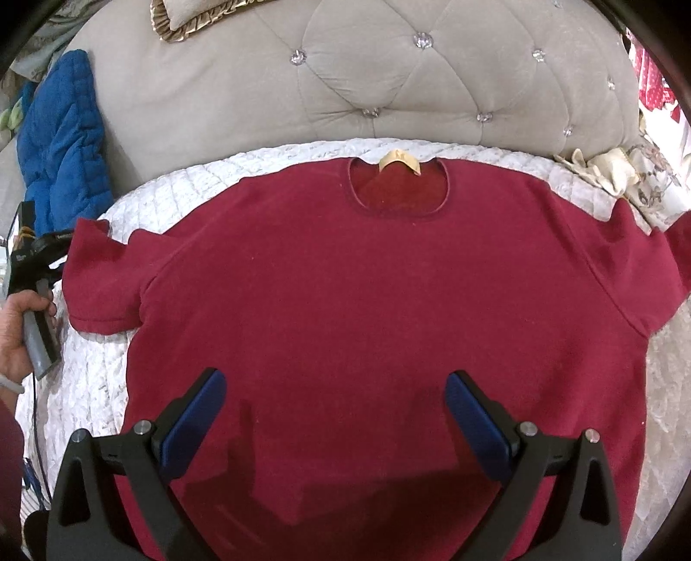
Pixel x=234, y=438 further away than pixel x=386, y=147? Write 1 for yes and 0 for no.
0
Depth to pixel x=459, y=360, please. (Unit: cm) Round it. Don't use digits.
twelve centimetres
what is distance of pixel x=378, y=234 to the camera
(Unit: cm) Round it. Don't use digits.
seventeen centimetres
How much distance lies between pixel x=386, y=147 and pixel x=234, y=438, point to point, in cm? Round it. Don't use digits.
thirty-two centimetres
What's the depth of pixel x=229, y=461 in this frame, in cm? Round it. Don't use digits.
ten centimetres
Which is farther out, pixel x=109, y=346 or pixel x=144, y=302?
pixel x=109, y=346
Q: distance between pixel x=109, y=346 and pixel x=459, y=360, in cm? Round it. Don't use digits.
twenty-seven centimetres
